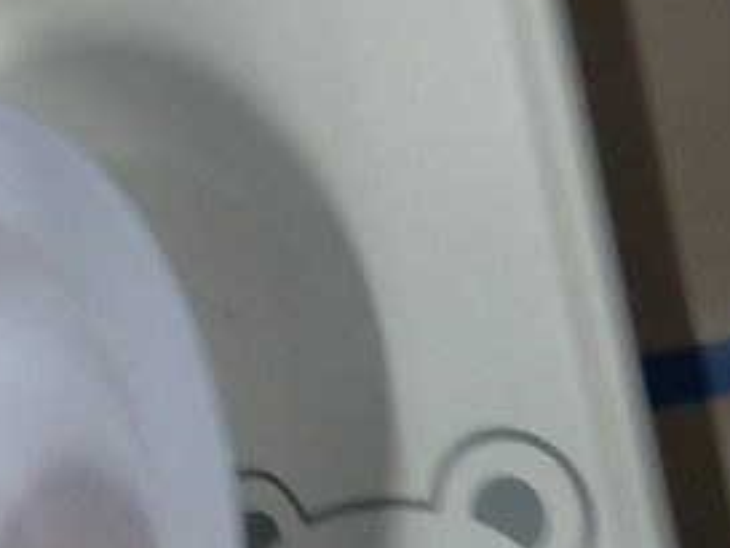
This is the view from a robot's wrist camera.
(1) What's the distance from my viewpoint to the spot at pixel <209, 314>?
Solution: Depth: 30.2cm.
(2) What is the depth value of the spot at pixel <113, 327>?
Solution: Depth: 28.0cm.
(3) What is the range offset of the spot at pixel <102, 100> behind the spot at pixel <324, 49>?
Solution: Roughly 4.5cm farther from the camera.
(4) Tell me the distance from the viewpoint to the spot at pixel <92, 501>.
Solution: About 32.9cm from the camera.
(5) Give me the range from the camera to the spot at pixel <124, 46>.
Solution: It's roughly 31.8cm from the lens.
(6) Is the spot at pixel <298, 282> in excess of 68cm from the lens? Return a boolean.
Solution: false
